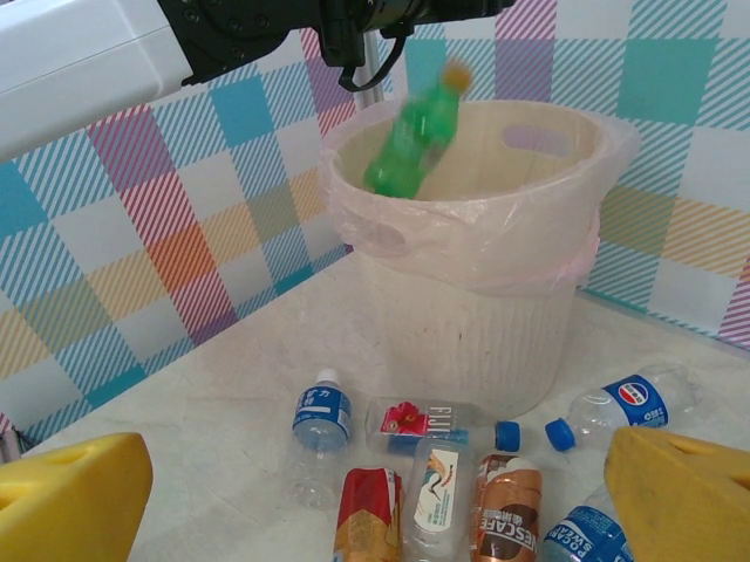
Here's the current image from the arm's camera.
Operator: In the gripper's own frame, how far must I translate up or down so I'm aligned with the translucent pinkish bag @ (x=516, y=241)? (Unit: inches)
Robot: The up/down move of the end effector in its own frame that lines it up with the translucent pinkish bag @ (x=516, y=241) is 2.3 inches down.
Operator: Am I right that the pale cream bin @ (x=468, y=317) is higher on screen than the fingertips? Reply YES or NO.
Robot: YES.
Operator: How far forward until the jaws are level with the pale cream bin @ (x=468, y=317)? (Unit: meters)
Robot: Ignoring sideways offset, the pale cream bin @ (x=468, y=317) is ahead of the fingertips along the tool axis by 0.296 meters.
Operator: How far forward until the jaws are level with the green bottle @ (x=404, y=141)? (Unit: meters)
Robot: Ignoring sideways offset, the green bottle @ (x=404, y=141) is ahead of the fingertips along the tool axis by 0.366 meters.
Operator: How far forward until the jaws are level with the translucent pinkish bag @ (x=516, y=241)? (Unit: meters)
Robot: Ignoring sideways offset, the translucent pinkish bag @ (x=516, y=241) is ahead of the fingertips along the tool axis by 0.268 meters.
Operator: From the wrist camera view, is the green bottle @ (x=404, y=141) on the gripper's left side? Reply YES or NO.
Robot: NO
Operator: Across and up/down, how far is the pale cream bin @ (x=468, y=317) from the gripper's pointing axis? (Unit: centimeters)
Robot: The in-plane displacement from the gripper axis to the pale cream bin @ (x=468, y=317) amounts to 8.7 centimeters right and 14.2 centimeters down.
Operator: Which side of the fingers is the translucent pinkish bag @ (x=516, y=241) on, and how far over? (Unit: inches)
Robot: The off-center distance of the translucent pinkish bag @ (x=516, y=241) from the gripper centerline is 4.4 inches right.
